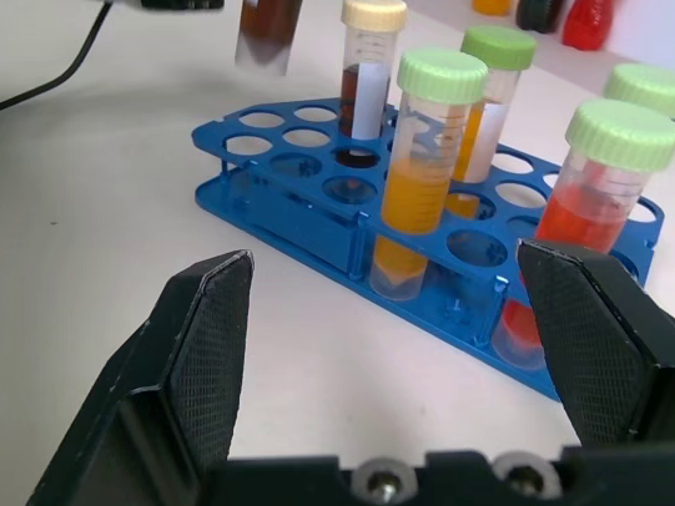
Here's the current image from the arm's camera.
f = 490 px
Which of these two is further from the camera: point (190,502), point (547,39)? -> Point (547,39)
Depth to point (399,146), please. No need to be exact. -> 0.20 m
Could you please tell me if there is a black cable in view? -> Yes, a black cable is visible at the upper left of the photo.
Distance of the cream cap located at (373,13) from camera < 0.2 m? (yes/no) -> No
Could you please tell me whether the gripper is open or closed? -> It is open.
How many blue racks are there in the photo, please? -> One blue rack.
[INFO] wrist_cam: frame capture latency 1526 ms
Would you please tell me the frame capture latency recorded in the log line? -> The recorded frame capture latency is 1526 ms.
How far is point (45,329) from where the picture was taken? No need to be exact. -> 0.22 m
